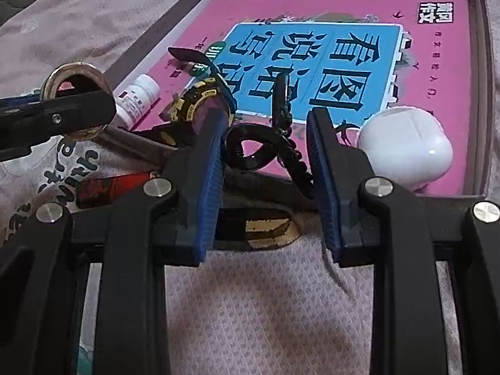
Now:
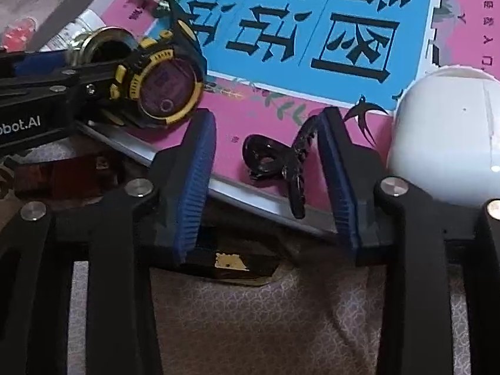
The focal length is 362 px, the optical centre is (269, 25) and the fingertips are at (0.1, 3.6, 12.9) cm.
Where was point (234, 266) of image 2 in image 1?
[260, 228]
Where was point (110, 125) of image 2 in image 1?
[164, 147]
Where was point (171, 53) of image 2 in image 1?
[214, 91]
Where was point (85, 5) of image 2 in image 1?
[132, 67]
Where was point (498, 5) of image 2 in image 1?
[443, 55]
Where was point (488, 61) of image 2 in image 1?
[432, 92]
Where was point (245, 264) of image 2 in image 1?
[269, 225]
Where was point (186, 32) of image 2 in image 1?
[222, 80]
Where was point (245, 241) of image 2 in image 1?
[265, 212]
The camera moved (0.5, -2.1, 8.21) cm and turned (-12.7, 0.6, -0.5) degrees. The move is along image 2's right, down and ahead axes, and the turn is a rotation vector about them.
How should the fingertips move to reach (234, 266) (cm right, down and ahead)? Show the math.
In image 1: (260, 228)
Lens distortion: too large to triangulate
Depth: about 11.5 cm
Right of the camera: about -1.3 cm
Down from the camera: about 9.2 cm
From the fingertips = (right, down, depth) - fingertips = (-1.3, 9.2, 11.5) - (0.1, 3.6, 12.9) = (-1.4, 5.6, -1.4) cm
Would closing now pinch that exact spot? no
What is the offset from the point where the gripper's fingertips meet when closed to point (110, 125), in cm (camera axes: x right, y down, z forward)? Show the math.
In image 1: (164, 147)
Lens distortion: large, but it has little effect on this depth
Without the rotation = (164, 147) rotated by (12.7, -0.6, 0.5) degrees = (164, 62)
Shift in y = 62 - 125 = -63 px
Pixels from centre = 62 - 25 = 37 px
Depth = (focal length * move down - pixels from centre * move ahead) / shift = (362 * (-2.1) - 37 * 8.21) / (-63) = (-760.2 - 303.77) / (-63) = -1063.97 / (-63) = 16.9 cm
Right of the camera: about -8.1 cm
Down from the camera: about 5.1 cm
From the fingertips = (right, down, depth) - fingertips = (-8.1, 5.1, 16.9) - (0.1, 3.6, 12.9) = (-8.2, 1.5, 4.0) cm
Would closing now pinch that exact spot? no
